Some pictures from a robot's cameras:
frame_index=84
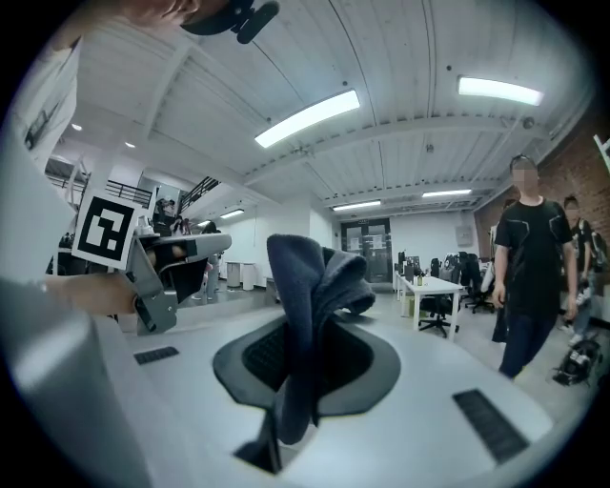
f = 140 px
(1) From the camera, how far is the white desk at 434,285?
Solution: around 1.45 m
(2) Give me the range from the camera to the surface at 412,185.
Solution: around 2.93 m
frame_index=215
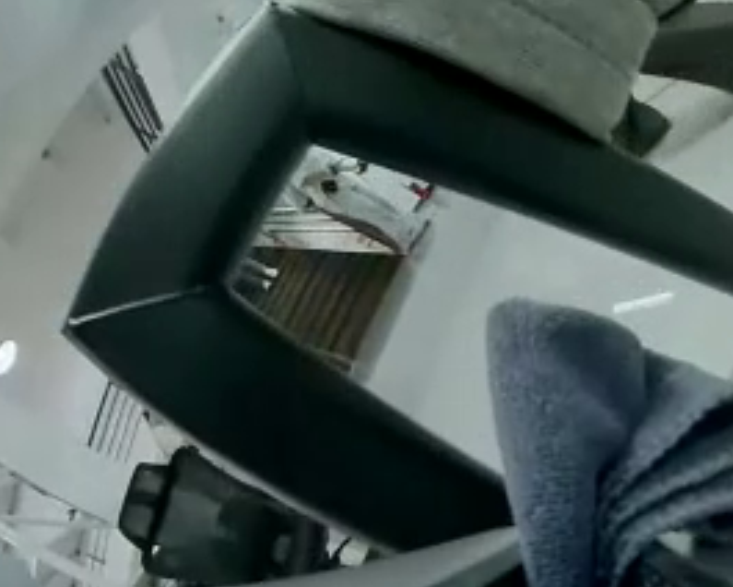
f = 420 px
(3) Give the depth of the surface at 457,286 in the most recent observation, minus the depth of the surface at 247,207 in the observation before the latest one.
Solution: -2.13 m
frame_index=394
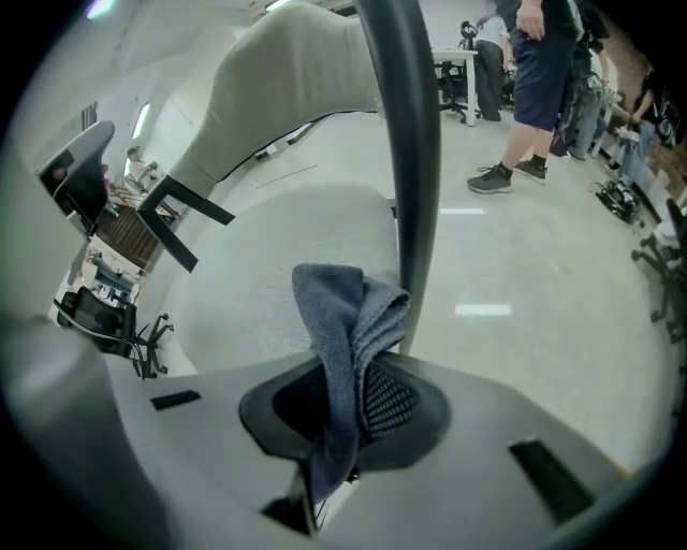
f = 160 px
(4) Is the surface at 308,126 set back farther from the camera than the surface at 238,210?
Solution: yes
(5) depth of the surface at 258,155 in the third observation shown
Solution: around 2.53 m
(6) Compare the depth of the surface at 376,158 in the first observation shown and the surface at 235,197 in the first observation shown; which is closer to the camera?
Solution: the surface at 376,158 in the first observation shown
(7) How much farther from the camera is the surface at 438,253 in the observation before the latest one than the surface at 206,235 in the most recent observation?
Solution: 0.83 m
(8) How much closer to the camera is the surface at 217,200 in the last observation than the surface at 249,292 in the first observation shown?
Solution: 1.29 m
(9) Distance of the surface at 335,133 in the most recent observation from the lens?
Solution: around 1.93 m
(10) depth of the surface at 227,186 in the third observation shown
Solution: around 2.15 m
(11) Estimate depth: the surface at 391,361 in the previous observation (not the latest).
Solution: around 2.32 m
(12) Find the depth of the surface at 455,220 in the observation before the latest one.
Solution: around 2.48 m
